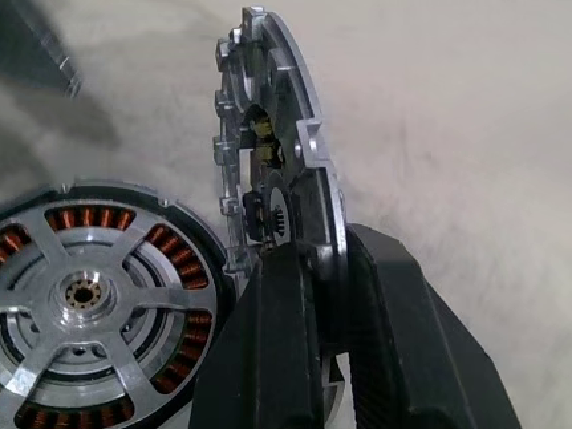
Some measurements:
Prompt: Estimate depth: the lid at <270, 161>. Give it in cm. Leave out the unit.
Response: 12.5

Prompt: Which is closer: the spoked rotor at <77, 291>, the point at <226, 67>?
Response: point at <226, 67>

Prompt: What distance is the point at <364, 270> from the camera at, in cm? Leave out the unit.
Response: 7.8

